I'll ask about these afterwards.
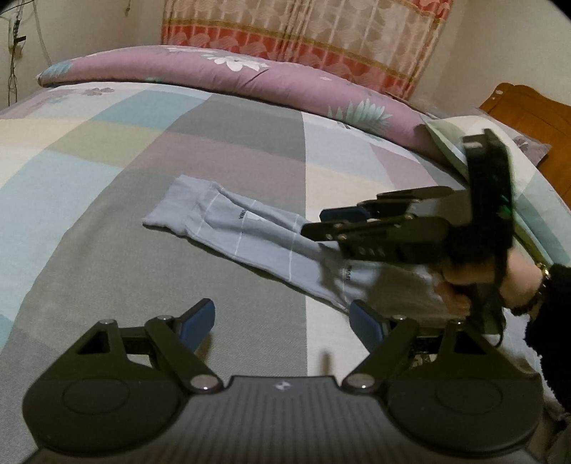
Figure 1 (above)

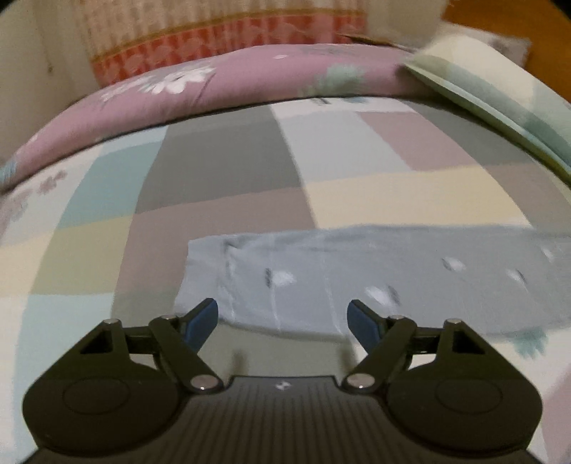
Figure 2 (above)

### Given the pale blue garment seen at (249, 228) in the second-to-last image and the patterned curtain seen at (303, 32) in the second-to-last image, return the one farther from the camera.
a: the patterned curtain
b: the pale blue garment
a

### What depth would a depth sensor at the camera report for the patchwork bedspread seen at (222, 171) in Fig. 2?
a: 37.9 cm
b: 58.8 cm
a

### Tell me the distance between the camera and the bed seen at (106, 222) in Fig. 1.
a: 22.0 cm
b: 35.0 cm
a

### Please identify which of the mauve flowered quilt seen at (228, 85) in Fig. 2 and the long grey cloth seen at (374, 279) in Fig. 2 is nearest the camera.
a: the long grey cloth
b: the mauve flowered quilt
a

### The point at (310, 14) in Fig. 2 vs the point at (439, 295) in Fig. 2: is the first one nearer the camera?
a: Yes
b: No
b

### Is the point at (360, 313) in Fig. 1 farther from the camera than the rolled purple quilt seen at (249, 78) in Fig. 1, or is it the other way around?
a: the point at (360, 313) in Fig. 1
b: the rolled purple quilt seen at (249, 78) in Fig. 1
b

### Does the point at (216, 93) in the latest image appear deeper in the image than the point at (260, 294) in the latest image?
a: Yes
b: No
a

